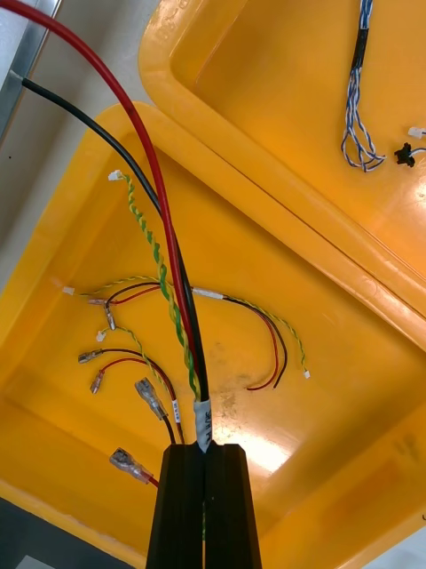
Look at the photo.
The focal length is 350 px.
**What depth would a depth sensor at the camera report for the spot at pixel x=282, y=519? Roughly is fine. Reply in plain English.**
The spot at pixel x=282, y=519 sits about 35 cm away.

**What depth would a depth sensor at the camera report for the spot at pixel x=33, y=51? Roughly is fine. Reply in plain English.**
The spot at pixel x=33, y=51 sits about 20 cm away.

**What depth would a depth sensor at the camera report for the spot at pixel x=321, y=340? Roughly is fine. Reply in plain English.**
The spot at pixel x=321, y=340 sits about 28 cm away.

